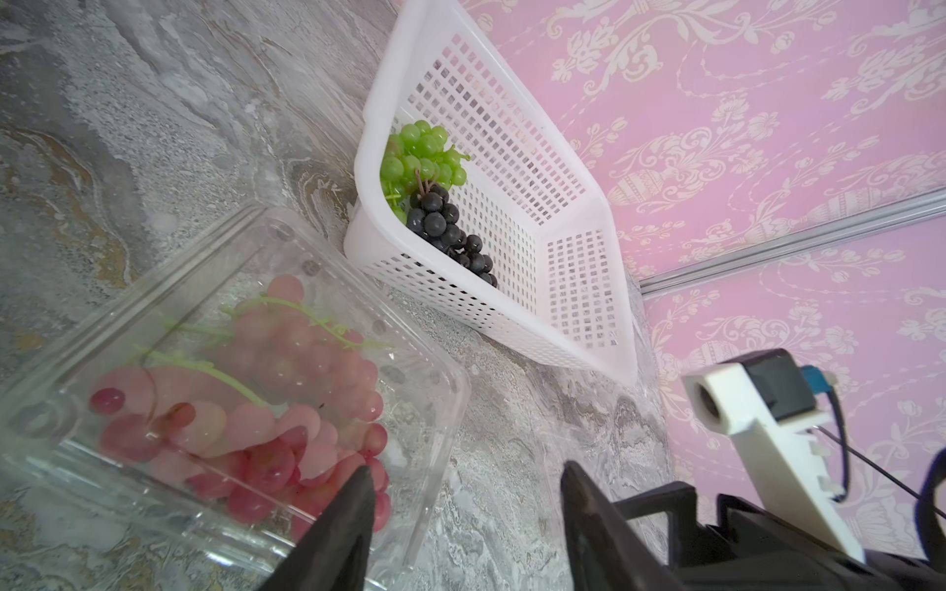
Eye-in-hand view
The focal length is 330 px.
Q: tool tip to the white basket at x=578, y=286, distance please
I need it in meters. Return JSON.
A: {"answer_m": 0.384}
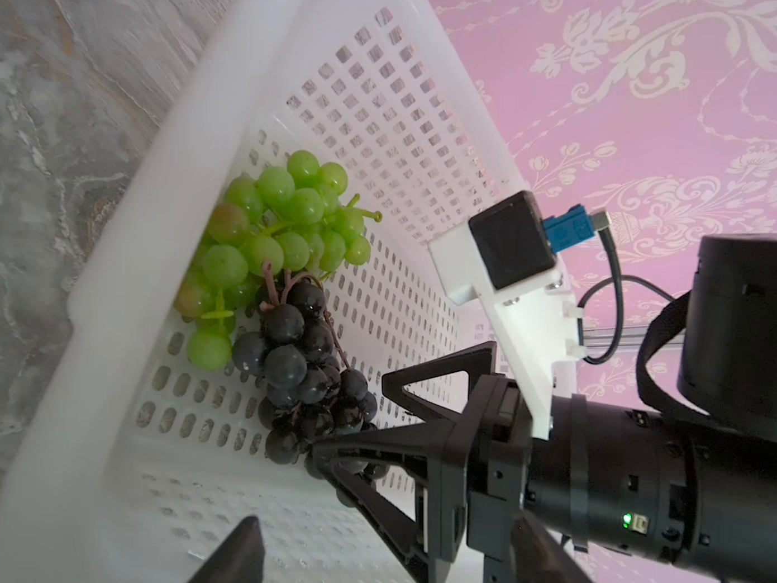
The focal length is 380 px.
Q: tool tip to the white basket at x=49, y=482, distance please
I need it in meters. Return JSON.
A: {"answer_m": 0.071}
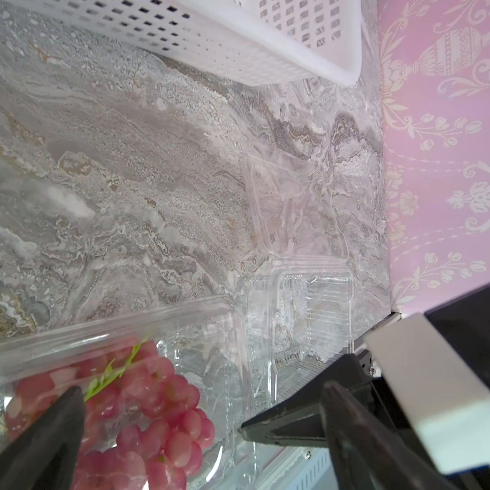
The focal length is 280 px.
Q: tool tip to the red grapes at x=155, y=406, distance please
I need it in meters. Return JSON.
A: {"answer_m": 0.110}
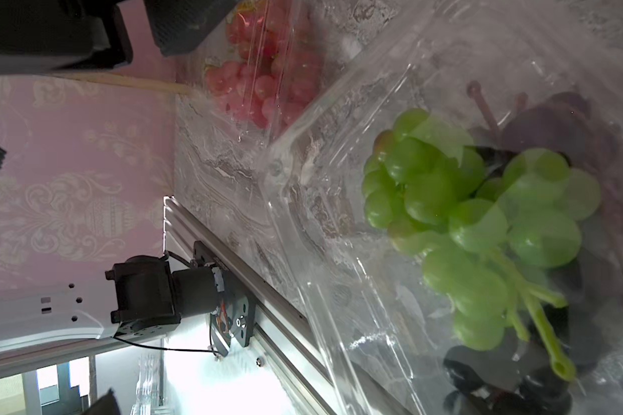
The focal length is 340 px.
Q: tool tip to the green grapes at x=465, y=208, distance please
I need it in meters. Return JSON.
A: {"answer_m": 0.091}
